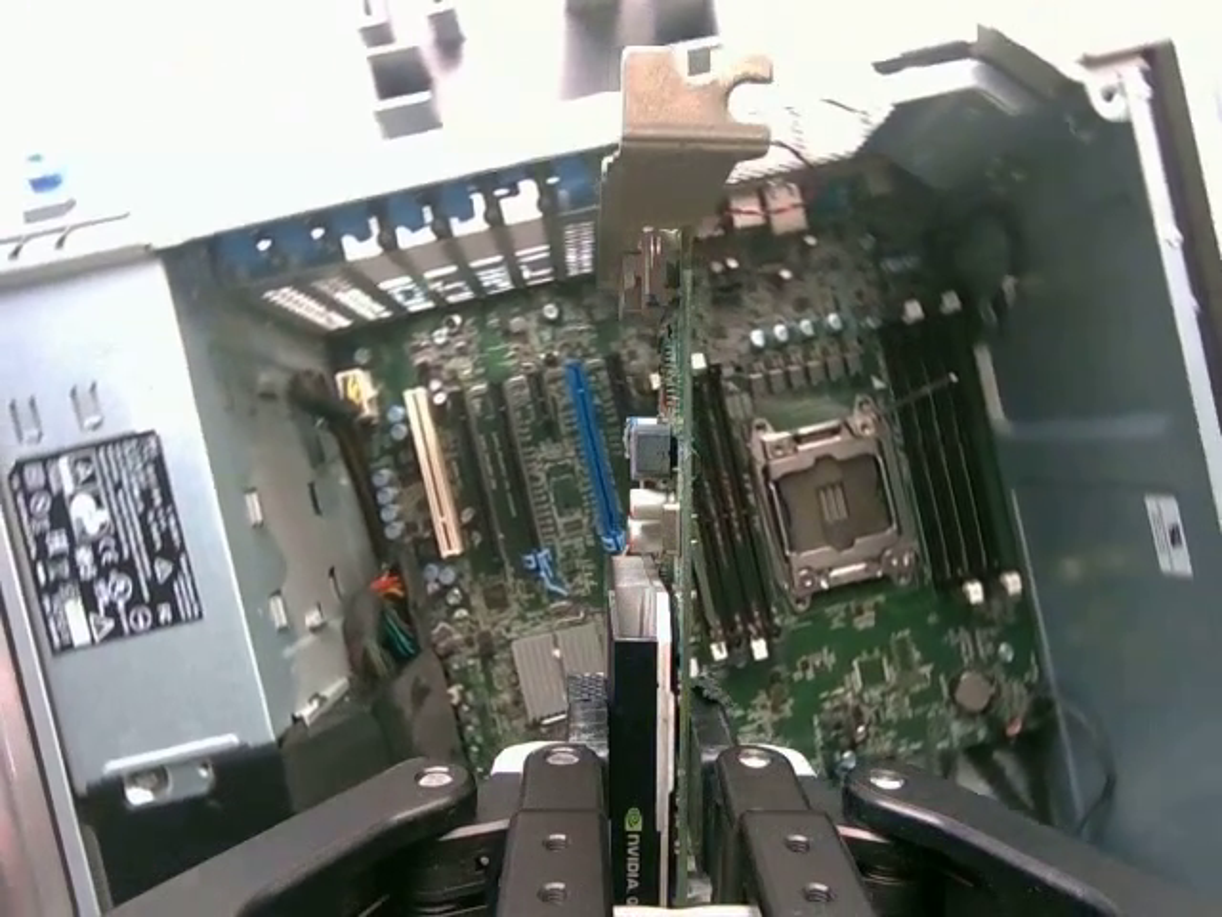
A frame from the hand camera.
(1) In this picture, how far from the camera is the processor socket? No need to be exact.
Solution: 393 millimetres.
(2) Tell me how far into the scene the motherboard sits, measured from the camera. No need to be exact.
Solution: 395 millimetres.
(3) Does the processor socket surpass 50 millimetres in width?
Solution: Yes.
